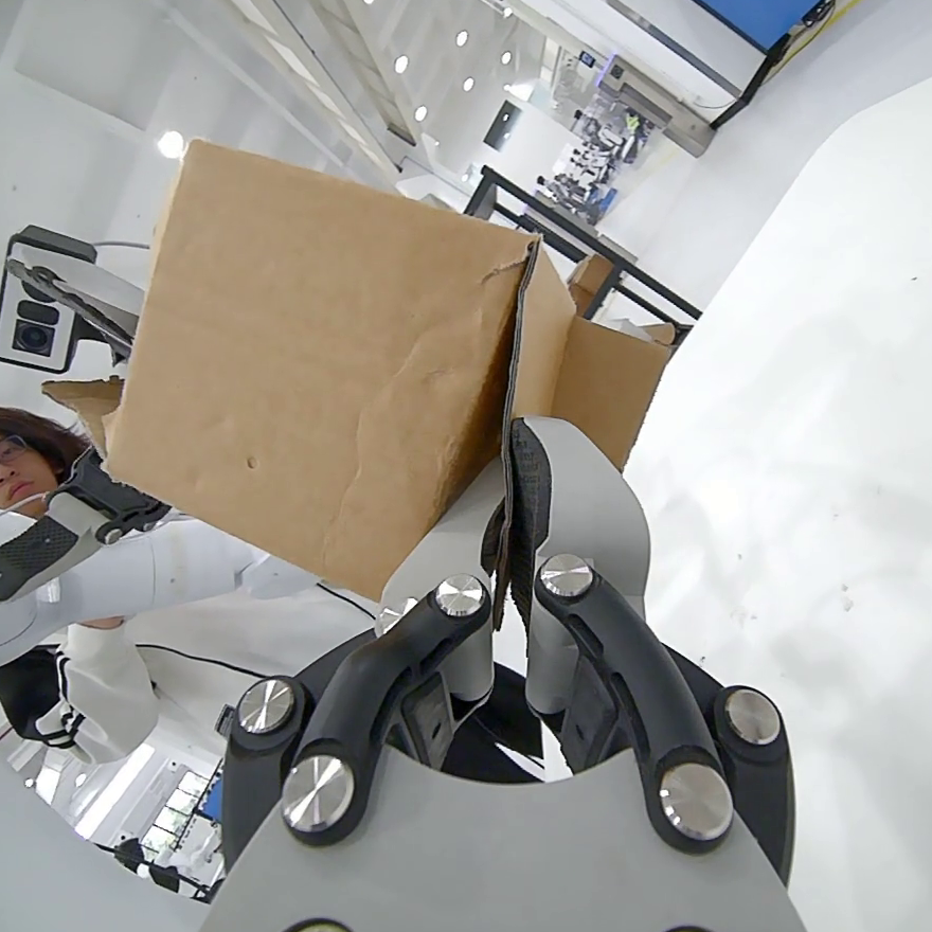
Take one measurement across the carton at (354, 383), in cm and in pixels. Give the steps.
Real span ≈ 8.4 cm
Endpoints: (274, 553), (437, 210)
Span in pixels = √((437 - 274)² + (553 - 210)²) = 380 px
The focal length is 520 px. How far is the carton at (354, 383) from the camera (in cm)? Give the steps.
Depth = focal length × real span / span in pixels = 520 × 8.4 / 380 = 11.5 cm
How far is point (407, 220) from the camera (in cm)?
10.9
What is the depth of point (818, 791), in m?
0.191
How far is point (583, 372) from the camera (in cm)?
15.8
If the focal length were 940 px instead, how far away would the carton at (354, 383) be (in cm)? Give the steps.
Depth = focal length × real span / span in pixels = 940 × 8.4 / 380 = 20.8 cm
